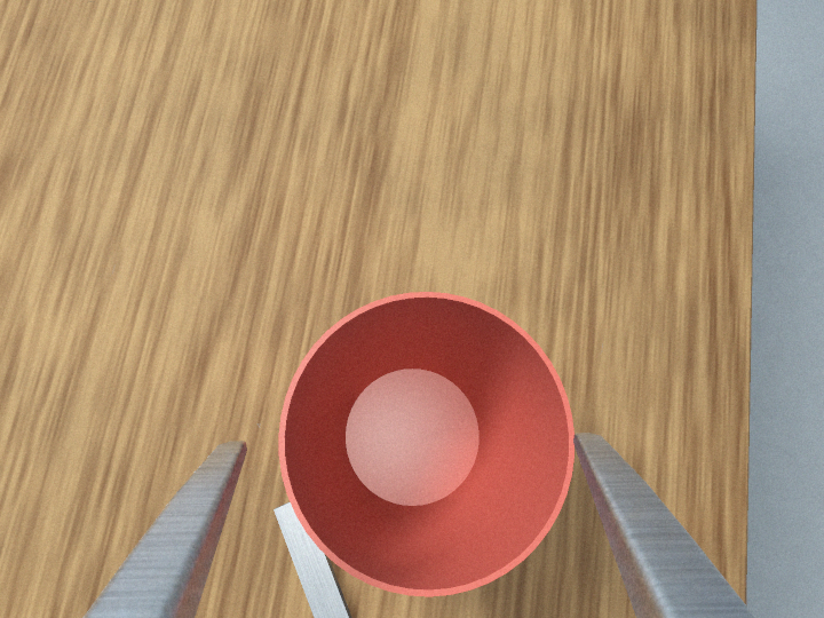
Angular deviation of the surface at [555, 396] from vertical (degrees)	3
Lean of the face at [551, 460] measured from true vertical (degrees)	4
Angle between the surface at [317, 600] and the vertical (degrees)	90
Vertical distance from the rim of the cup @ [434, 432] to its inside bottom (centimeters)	9.2
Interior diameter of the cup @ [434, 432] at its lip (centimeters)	8.7
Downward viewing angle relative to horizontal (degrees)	77
